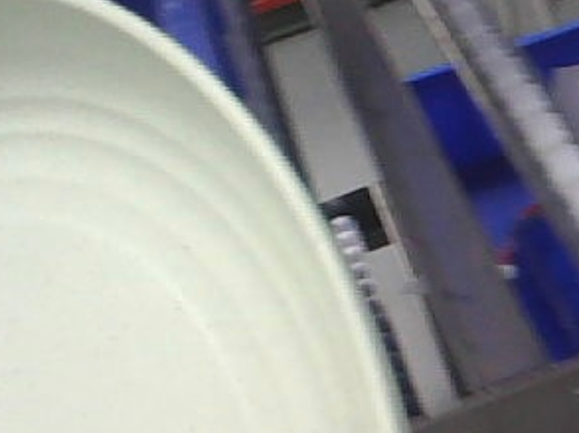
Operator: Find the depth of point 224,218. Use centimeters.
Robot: 14.3 centimeters
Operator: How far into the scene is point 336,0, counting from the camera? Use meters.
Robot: 0.694 meters
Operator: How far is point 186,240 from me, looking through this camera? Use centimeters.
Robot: 15.1 centimeters
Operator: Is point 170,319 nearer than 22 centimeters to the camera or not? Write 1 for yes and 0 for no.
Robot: 1
